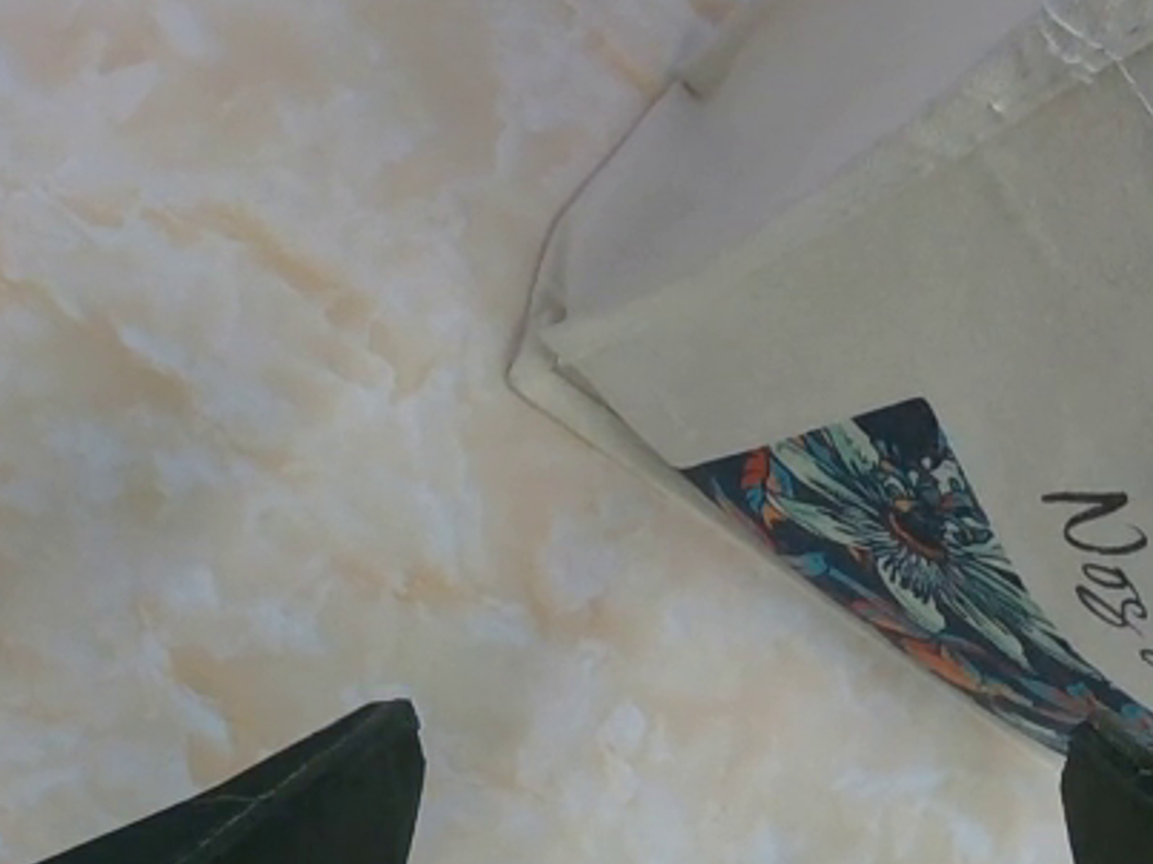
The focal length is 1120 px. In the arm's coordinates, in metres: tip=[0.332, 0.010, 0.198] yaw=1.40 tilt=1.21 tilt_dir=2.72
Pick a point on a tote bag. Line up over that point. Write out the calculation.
Tote bag: pixel (977, 284)
Where the gripper would land: (354, 815)
Offset right in the picture ~ 0.052 m
Offset up in the picture ~ 0.085 m
Picture right, in the arm's axes = (cos(yaw), sin(yaw)) = (cos(1.40), sin(1.40)) = (0.170, 0.985)
Picture up, in the arm's axes = (-sin(yaw), cos(yaw)) = (-0.985, 0.170)
Move = offset right * picture right + offset up * picture up = 0.052 * (0.170, 0.985) + 0.085 * (-0.985, 0.170) = (-0.075, 0.066) m
Goal = tip + move = (0.332, 0.010) + (-0.075, 0.066) = (0.257, 0.076) m
Length of the move = sqrt((-0.075)**2 + 0.066**2) = 0.100 m
Lined up before the move (within 0.02 m)? 0.100 >= 0.02, so no
